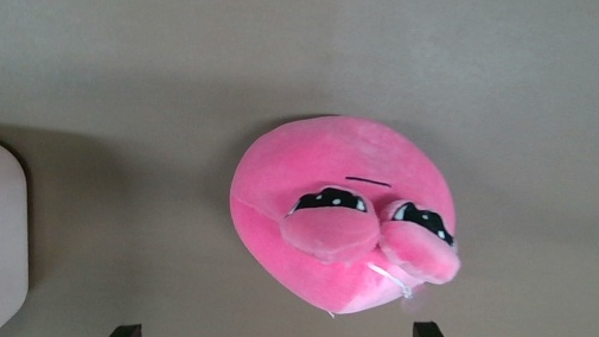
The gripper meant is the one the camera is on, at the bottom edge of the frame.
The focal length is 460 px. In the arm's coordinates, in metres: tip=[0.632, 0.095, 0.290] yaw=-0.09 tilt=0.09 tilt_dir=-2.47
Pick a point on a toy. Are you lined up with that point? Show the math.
Toy: pixel (342, 207)
Where the gripper would land: (300, 234)
Gap right in the image ≈ 0.024 m
Gap up in the image ≈ 0.012 m
Image right, in the arm's axes = (cos(yaw), sin(yaw)) = (cos(-0.09), sin(-0.09)) = (0.996, -0.090)
Image up, in the arm's axes = (-sin(yaw), cos(yaw)) = (0.090, 0.996)
Move = gap right × image right + gap up × image up = 0.024 × (0.996, -0.090) + 0.012 × (0.090, 0.996) = (0.025, 0.010) m
New position = tip + move = (0.632, 0.095) + (0.025, 0.010) = (0.657, 0.105) m
Length of the move = √(0.025² + 0.010²) = 0.027 m
Lined up (within 0.02 m)? 0.027 ≥ 0.02, so no
